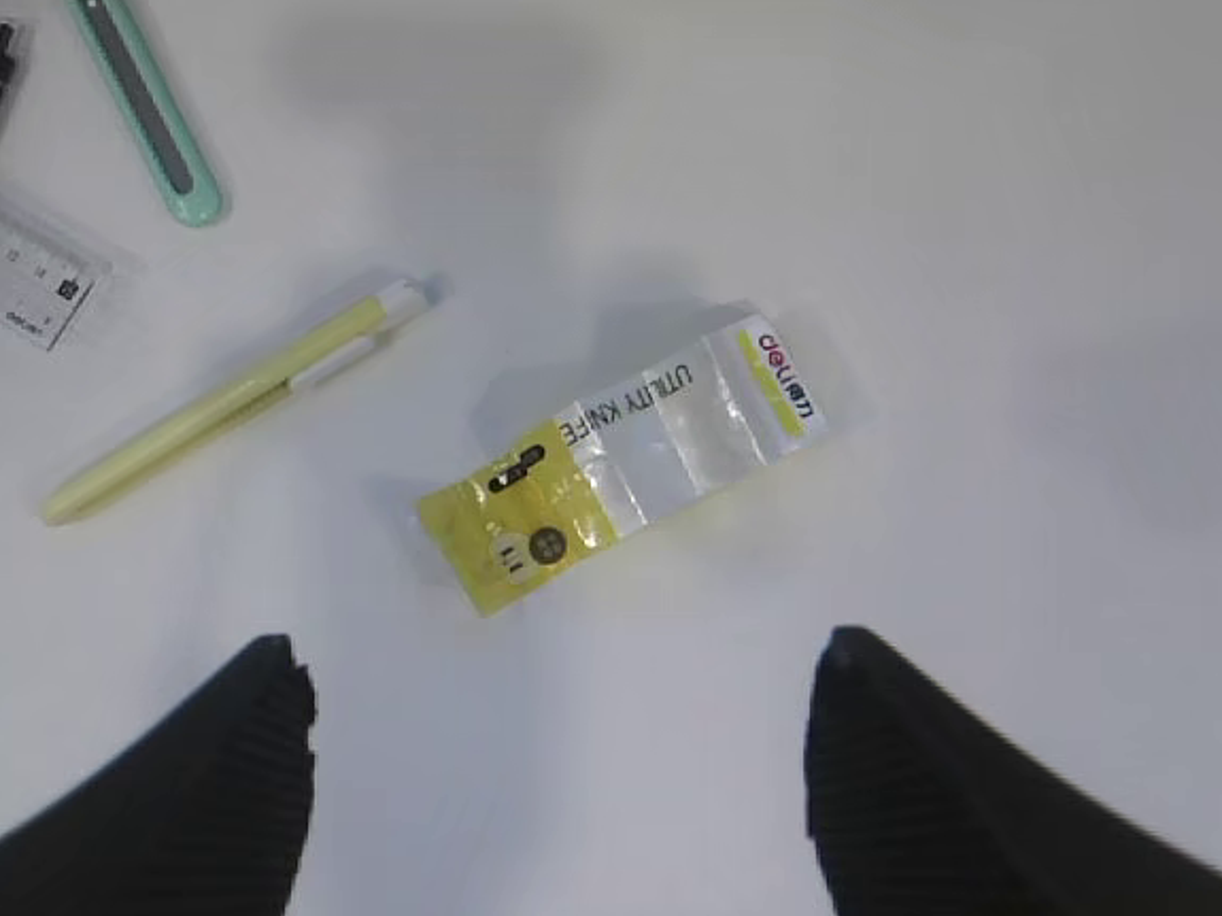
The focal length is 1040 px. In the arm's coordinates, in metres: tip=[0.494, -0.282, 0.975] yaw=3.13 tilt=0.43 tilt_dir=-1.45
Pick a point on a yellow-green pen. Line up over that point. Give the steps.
Yellow-green pen: at (366, 324)
Where the gripper would land: (576, 537)
Error right in the image ≈ -0.061 m
Error up in the image ≈ 0.061 m
Image right, in the arm's axes = (cos(yaw), sin(yaw)) = (cos(3.13), sin(3.13)) = (-1.000, 0.012)
Image up, in the arm's axes = (-sin(yaw), cos(yaw)) = (-0.012, -1.000)
Move = error right * image right + error up * image up = -0.061 * (-1.000, 0.012) + 0.061 * (-0.012, -1.000) = (0.060, -0.062) m
New position = tip + move = (0.494, -0.282) + (0.060, -0.062) = (0.554, -0.344) m
Distance to move = sqrt(0.060^2 + (-0.062)^2) = 0.086 m
Lined up before the move (within 0.02 m)? 0.086 >= 0.02, so no
